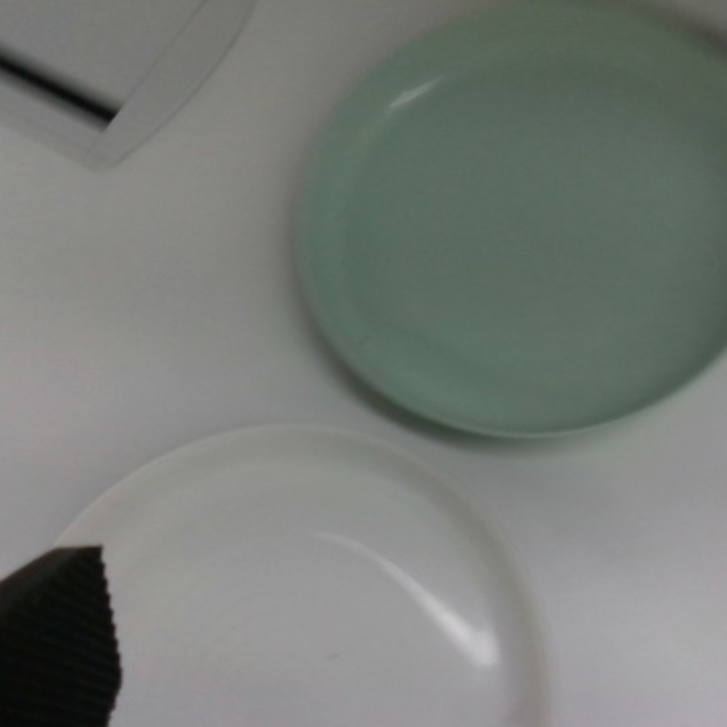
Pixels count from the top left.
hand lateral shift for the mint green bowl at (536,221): 3 cm to the right
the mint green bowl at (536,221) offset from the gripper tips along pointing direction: 29 cm
